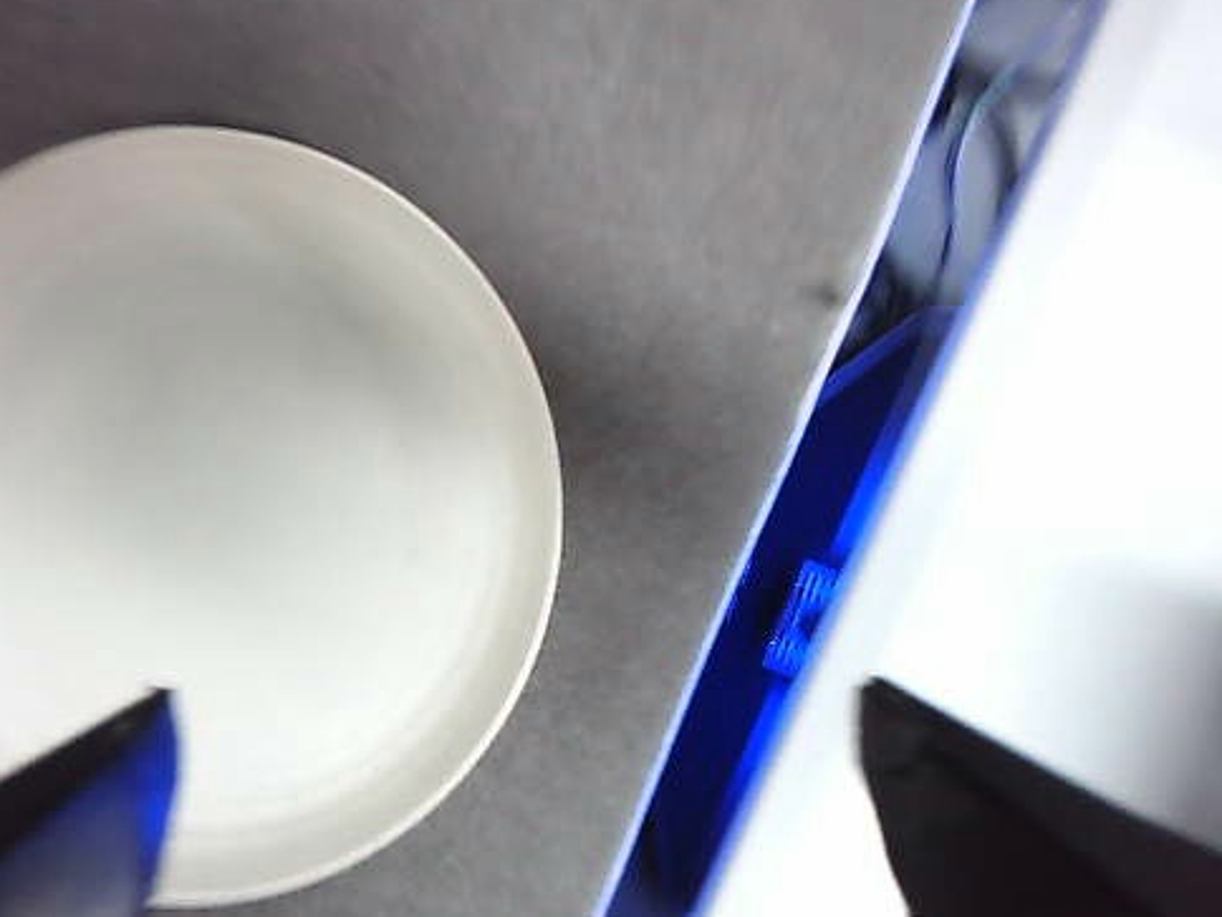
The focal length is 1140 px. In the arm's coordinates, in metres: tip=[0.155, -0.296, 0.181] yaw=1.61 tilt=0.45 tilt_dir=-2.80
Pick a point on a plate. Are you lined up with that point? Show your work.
Plate: pixel (183, 418)
Spot straight below the gripper: (614, 632)
Error right in the picture ≈ -0.115 m
Error up in the picture ≈ 0.060 m
Picture right, in the arm's axes = (cos(yaw), sin(yaw)) = (cos(1.61), sin(1.61)) = (-0.039, 0.999)
Picture up, in the arm's axes = (-sin(yaw), cos(yaw)) = (-0.999, -0.039)
Move = error right · picture right + error up · picture up = -0.115 · (-0.039, 0.999) + 0.060 · (-0.999, -0.039) = (-0.055, -0.117) m
Goal = tip + move = (0.155, -0.296) + (-0.055, -0.117) = (0.100, -0.413) m
Distance to move = √((-0.055)² + (-0.117)²) = 0.129 m
Lined up (within 0.02 m)? 0.129 ≥ 0.02, so no
